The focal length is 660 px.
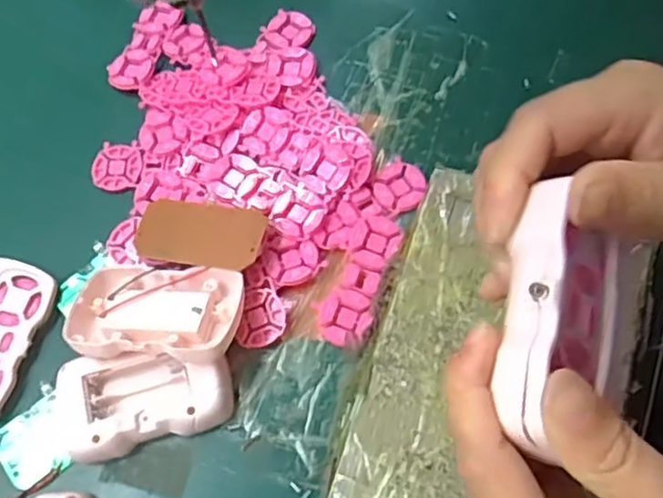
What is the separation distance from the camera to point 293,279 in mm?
363

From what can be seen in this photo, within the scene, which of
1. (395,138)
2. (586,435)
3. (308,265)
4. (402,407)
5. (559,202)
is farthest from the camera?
(395,138)

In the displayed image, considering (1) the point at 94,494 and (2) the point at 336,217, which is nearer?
(1) the point at 94,494

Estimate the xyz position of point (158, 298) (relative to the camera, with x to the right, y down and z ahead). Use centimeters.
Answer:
(-9.1, 2.6, 34.6)

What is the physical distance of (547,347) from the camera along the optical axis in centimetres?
18.8

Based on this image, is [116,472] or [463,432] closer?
[463,432]

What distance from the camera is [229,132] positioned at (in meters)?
0.400

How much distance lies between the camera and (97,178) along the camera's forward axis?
0.403m

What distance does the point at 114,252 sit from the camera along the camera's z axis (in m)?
0.378

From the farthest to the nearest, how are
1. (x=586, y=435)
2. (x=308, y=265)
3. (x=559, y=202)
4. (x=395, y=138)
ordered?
1. (x=395, y=138)
2. (x=308, y=265)
3. (x=559, y=202)
4. (x=586, y=435)

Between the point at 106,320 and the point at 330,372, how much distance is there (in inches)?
4.71

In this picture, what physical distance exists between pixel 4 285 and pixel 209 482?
0.163 m

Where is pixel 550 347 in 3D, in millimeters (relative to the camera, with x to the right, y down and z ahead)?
(63, 28, 188)

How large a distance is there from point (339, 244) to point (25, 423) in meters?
0.192

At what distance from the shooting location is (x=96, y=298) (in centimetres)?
35.1

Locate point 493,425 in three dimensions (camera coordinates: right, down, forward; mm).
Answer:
(46, 50, 187)

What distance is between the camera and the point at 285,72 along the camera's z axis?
16.60 inches

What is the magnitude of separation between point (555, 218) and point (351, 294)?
0.171 m

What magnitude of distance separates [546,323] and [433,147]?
22.6 cm

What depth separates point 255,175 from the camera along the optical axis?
1.276 feet

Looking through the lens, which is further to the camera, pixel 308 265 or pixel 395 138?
pixel 395 138

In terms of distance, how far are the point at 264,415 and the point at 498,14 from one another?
0.986 feet

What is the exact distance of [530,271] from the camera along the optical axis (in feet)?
0.645
